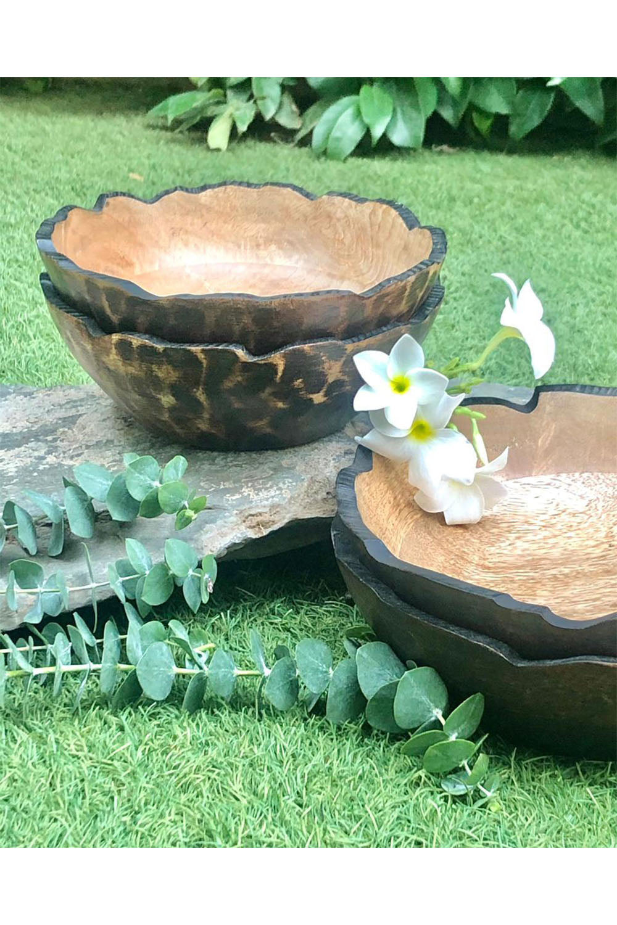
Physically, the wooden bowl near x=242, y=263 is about 25 centimeters in length.
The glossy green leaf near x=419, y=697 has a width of 3 centimeters.
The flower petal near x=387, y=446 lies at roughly 77 centimeters from the camera.
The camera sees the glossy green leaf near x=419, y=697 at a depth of 67 centimeters.
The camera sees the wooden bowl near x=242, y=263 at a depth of 99 centimeters.
